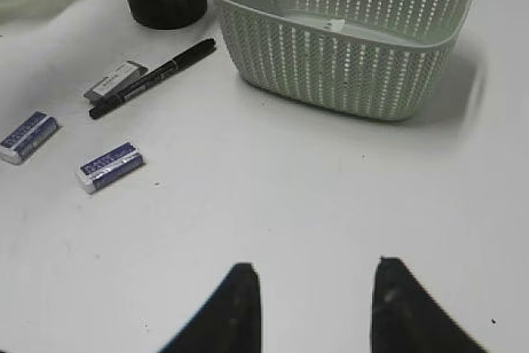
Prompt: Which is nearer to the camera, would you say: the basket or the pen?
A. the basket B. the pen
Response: A

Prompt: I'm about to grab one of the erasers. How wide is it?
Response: 2.1 centimeters

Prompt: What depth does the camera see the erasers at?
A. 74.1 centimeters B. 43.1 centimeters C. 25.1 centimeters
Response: B

